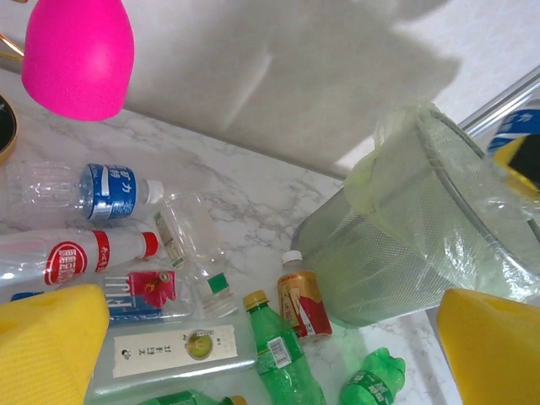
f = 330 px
The white label near [158, 350] lands on which side, right or left, if the image is flipped side-to-side?
A) right
B) left
A
Working right-to-left across the frame, which of the blue label near [115, 181] and the yellow cap near [256, 299] gets handled last, the blue label near [115, 181] or the yellow cap near [256, 299]?
A) the blue label
B) the yellow cap
A
If objects were handed over in order from the top of the image to the bottom, which of the yellow cap near [256, 299] or the blue label near [115, 181] would be handed over first?
A) the yellow cap
B) the blue label
B
If you crop this photo from the bottom edge upward, is the blue label near [115, 181] the last of the two to be cut away, compared with the white label near [158, 350]?
A) yes
B) no
A
In the camera's image, would moving the green bottle near [283, 370] straight to the right head it toward the white label near [158, 350]?
A) no
B) yes
A
For someone standing in front of the camera and facing it, is the blue label near [115, 181] to their right or left?
A) right
B) left
A
